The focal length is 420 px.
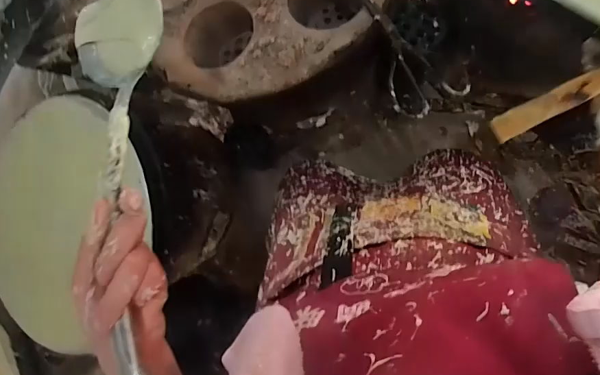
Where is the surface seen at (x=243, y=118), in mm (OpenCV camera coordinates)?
(-131, -157, 942)

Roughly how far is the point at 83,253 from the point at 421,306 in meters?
0.223

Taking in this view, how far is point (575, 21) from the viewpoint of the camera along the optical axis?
0.482 meters

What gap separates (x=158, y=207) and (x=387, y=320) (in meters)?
0.418

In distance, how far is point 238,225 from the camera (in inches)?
48.20

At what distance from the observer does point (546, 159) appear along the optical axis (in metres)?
0.922

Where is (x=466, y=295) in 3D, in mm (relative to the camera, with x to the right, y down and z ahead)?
(101, 65, 236)

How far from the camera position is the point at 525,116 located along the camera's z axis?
40.4cm

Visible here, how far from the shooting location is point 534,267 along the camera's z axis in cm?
25.4

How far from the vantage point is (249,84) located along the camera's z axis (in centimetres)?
56.4

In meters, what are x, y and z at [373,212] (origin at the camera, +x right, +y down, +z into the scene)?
(0.083, 0.028, 0.472)

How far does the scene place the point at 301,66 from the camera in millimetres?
551

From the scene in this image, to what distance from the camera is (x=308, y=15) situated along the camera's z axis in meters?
0.731

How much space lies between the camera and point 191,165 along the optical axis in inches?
30.40
